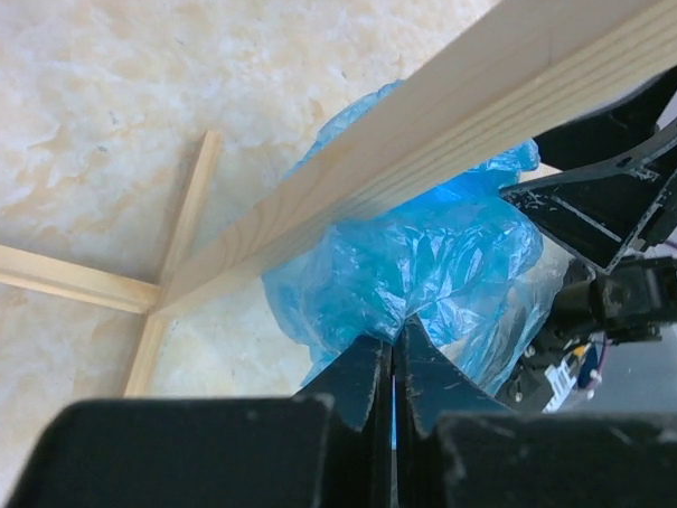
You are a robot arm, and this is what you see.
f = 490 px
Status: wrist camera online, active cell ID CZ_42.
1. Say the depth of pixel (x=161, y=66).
Estimated at 15.5 in.
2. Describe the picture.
A black gripper pinches a crumpled blue plastic bag beside a wooden post, with another black robot gripper at the right and a marbled surface behind.
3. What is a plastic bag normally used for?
It is used for holding or carrying things.
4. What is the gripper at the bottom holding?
Bag
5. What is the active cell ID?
CZ_42
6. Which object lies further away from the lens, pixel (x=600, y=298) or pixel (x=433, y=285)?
That would be pixel (x=600, y=298).
